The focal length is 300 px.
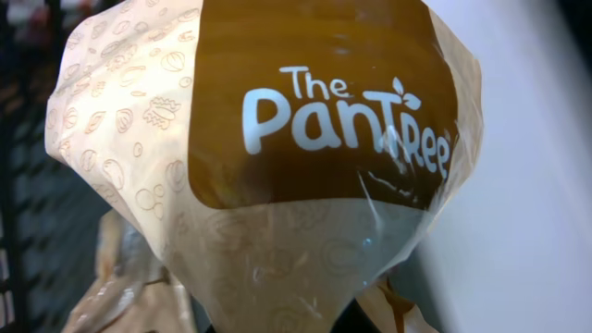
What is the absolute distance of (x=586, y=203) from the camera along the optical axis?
0.257m

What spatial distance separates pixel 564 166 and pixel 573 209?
1.51 inches

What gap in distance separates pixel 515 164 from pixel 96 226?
43.2 cm

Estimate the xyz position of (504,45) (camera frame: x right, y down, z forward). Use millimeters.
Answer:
(205, -115, 287)

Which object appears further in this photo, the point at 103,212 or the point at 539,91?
the point at 103,212

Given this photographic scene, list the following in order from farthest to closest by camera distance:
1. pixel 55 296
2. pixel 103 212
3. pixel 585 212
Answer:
pixel 103 212
pixel 55 296
pixel 585 212

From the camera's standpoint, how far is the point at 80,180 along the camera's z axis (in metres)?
0.323

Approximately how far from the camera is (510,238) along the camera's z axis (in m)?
0.293

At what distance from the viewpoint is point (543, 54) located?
0.279 metres

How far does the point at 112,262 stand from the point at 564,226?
43.5 centimetres

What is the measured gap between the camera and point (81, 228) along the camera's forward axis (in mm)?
313

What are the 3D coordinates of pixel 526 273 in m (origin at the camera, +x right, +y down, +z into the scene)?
(0.225, 0.104, 0.286)

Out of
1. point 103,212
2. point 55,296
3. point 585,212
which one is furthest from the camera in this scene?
point 103,212

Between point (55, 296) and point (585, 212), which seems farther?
point (55, 296)

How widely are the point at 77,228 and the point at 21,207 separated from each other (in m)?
0.050

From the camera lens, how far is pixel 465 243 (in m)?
0.316

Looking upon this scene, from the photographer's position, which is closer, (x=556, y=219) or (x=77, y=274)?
(x=556, y=219)

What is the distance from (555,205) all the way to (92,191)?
0.459 m

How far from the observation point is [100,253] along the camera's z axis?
316 mm

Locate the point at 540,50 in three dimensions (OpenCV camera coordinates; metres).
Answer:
(0.233, -0.108, 0.279)

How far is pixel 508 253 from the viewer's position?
11.61 inches

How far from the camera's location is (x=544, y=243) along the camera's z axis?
275 millimetres

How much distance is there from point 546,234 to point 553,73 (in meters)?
0.149
